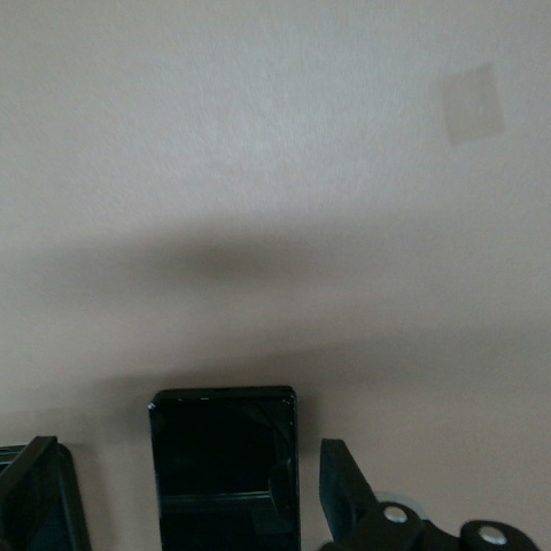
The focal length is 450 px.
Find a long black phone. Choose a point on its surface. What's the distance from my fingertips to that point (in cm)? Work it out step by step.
Where the fingertips would meet: at (190, 448), depth ≈ 16.4 cm
Long black phone: at (226, 459), depth ≈ 21.2 cm
Forward = object depth - fingertip depth = 21.2 - 16.4 = 4.8 cm
Right of the fingertips ≈ 1.4 cm
Down from the fingertips ≈ 2.3 cm
Straight-line distance = √(forward² + right² + down²) = √(4.8² + 1.4² + 2.3²) = 5.5 cm
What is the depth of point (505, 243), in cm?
20.0
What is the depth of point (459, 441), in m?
0.219
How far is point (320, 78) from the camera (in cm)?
19.1
